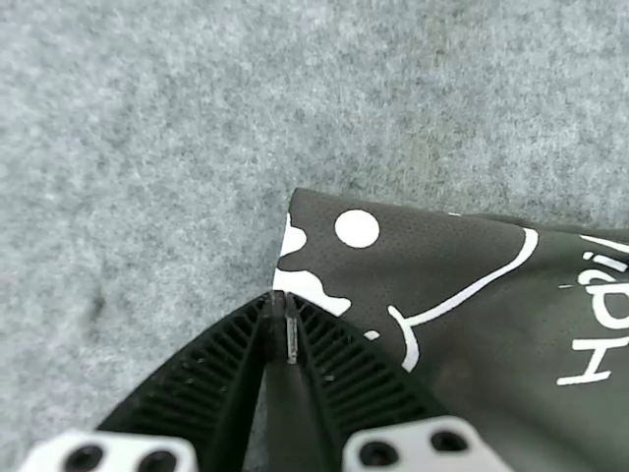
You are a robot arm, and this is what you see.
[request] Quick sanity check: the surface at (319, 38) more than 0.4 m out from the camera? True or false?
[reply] False
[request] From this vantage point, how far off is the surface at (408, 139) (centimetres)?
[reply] 15.3 cm
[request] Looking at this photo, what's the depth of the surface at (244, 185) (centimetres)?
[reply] 14.7 cm
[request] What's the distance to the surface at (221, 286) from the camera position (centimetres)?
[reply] 14.7 cm
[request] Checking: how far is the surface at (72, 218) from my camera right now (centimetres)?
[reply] 13.9 cm
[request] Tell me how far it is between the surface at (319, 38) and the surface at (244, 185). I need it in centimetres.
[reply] 5.5 cm
